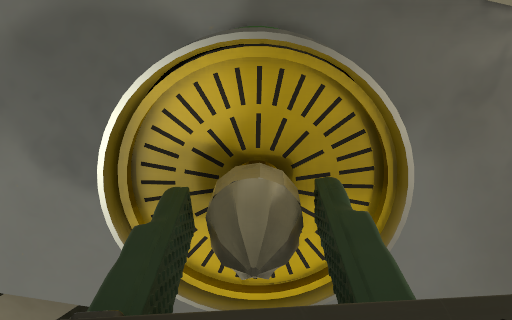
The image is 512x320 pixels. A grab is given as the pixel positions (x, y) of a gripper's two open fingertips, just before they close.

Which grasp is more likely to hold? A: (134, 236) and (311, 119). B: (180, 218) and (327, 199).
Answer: B

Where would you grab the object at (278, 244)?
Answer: [[177, 209], [332, 213]]

